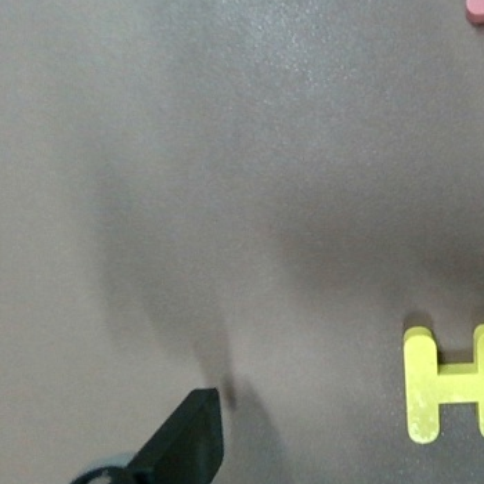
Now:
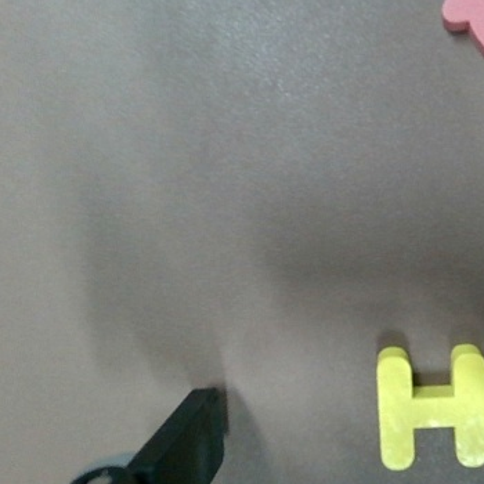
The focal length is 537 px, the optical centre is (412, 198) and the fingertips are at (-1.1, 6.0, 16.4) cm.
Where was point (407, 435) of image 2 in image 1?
[432, 410]
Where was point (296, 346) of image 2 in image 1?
[321, 326]
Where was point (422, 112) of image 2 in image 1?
[446, 101]
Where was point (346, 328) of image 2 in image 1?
[373, 308]
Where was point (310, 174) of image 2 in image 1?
[338, 161]
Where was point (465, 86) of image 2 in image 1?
out of view
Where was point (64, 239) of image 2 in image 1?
[80, 228]
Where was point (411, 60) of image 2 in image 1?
[435, 51]
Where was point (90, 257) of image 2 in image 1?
[107, 247]
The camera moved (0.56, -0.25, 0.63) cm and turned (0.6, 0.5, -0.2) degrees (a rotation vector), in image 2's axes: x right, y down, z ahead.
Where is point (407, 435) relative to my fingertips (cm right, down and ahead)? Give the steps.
Same point in image 1: (432, 410)
Lens distortion: small
Without the rotation = (432, 410) rotated by (-0.6, -0.5, 0.2) degrees = (427, 417)
Disparity in x = 427 - 407 = 20 px
Pixels from centre = 427 - 412 = 15 px
Depth = (focal length × move right - pixels from centre × move ahead) / disparity = (537 × 0.56 - 15 × 0.63) / 20 = (300.72 - 9.45) / 20 = 291.27 / 20 = 14.6 cm
Right of the camera = (x - centre x) × depth / focal length = (407 - 412) × 14.6 / 537 = -0.1 cm
Down from the camera = (y - centre y) × depth / focal length = (435 - 198) × 14.6 / 537 = 6.4 cm
Offset = (right, down, depth) - fingertips = (-0.1, 6.4, 14.6) - (-1.1, 6.0, 16.4) = (1.0, 0.4, -1.8) cm
Between the fingers? yes
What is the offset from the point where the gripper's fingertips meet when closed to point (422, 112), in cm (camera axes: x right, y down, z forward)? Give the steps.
Same point in image 1: (446, 101)
Lens distortion: small
Without the rotation = (446, 101) rotated by (-0.6, -0.5, 0.2) degrees = (442, 107)
Disparity in x = 442 - 422 = 20 px
Pixels from centre = 442 - 412 = 30 px
Depth = (focal length × move right - pixels from centre × move ahead) / disparity = (537 × 0.56 - 30 × 0.63) / 20 = (300.72 - 18.9) / 20 = 281.82 / 20 = 14.1 cm
Right of the camera = (x - centre x) × depth / focal length = (422 - 412) × 14.1 / 537 = 0.3 cm
Down from the camera = (y - centre y) × depth / focal length = (112 - 198) × 14.1 / 537 = -2.3 cm
Offset = (right, down, depth) - fingertips = (0.3, -2.3, 14.1) - (-1.1, 6.0, 16.4) = (1.4, -8.3, -2.3) cm
Between the fingers? no
